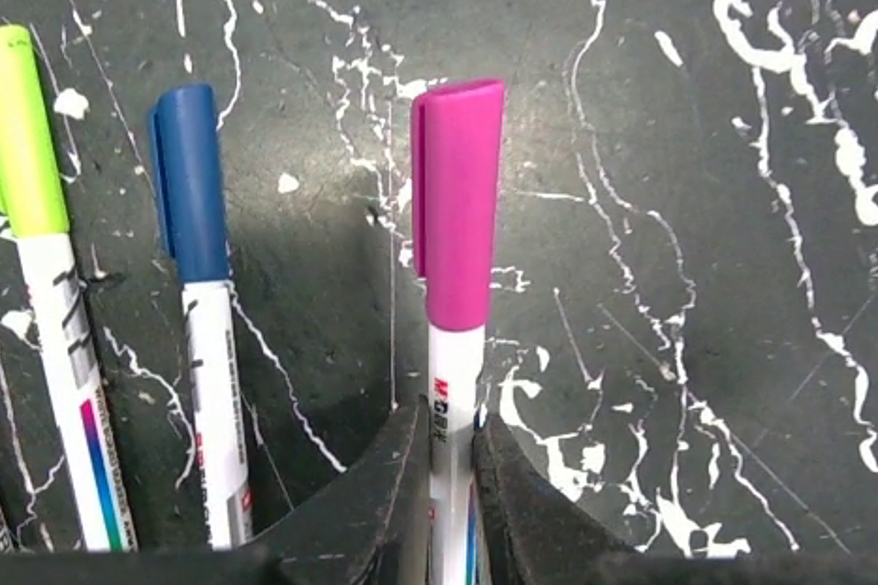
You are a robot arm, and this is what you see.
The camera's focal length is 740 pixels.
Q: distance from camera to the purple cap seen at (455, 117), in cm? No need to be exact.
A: Around 10 cm.
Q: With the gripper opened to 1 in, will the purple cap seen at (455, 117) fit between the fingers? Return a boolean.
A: True
